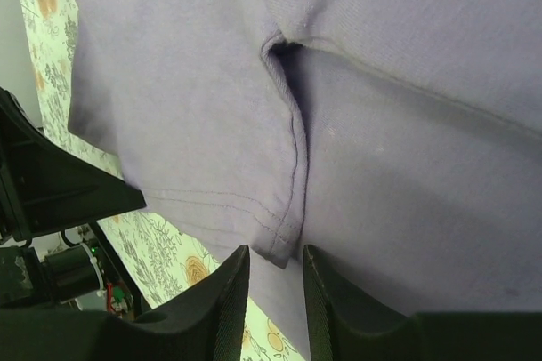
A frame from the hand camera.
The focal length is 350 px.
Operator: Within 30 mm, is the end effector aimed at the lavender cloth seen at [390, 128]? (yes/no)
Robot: No
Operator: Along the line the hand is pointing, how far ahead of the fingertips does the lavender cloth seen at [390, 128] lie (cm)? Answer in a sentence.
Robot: Measured along the approach axis, the fingertips are short of the lavender cloth seen at [390, 128] by 0.7 cm.
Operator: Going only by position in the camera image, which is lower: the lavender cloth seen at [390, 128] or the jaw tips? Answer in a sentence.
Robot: In the camera image, the jaw tips appear lower than the lavender cloth seen at [390, 128].
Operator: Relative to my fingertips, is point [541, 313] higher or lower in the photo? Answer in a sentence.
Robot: In the photo, point [541, 313] appears lower than the fingertips.
